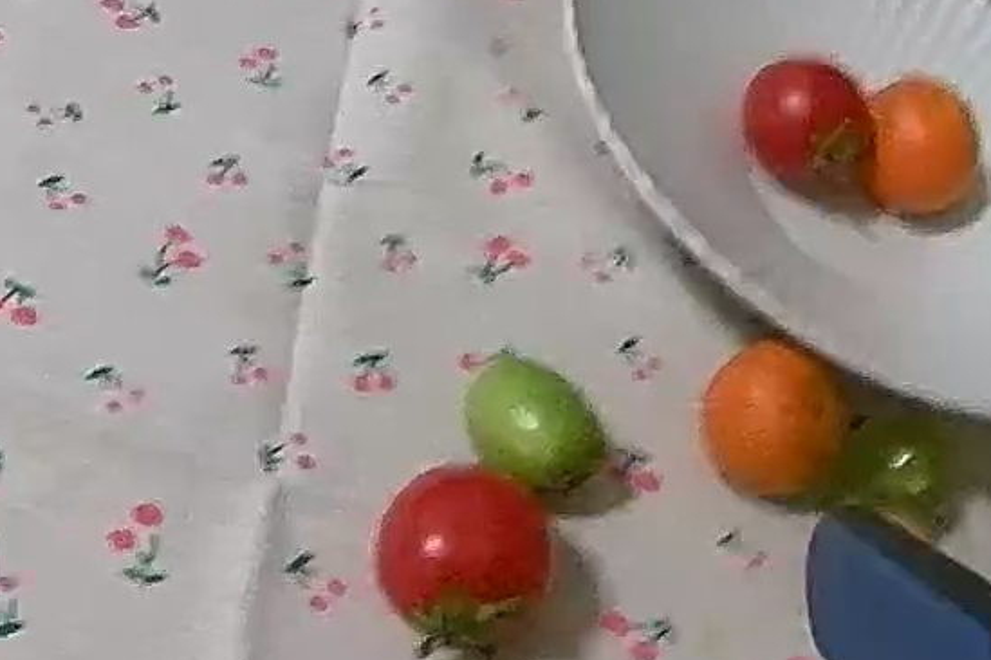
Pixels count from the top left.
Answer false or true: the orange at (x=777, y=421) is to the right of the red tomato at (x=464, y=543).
True
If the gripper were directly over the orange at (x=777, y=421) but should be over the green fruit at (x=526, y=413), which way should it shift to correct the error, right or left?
Left
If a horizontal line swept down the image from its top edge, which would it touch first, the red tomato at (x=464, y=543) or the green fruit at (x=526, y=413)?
The green fruit
